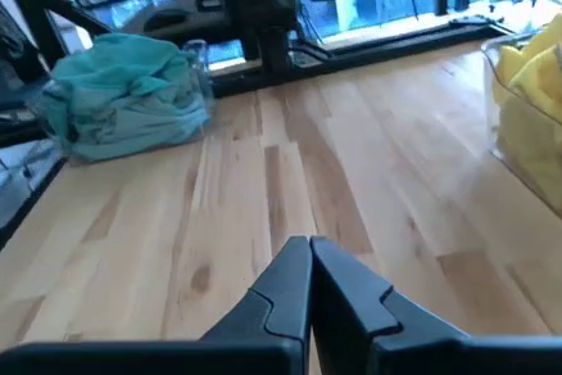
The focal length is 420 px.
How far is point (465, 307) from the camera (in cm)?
29.1
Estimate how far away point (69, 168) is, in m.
0.631
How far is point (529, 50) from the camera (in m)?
0.390
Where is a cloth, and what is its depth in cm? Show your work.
Location: (125, 105)
Edge pixels: (37, 111), (198, 77)
Size in pixels = √((198 - 37)² + (111 - 77)²) = 165 px
Real size ≈ 23.4 cm
Depth = focal length · real size / size in pixels = 420 · 23.4 / 165 = 59.6 cm
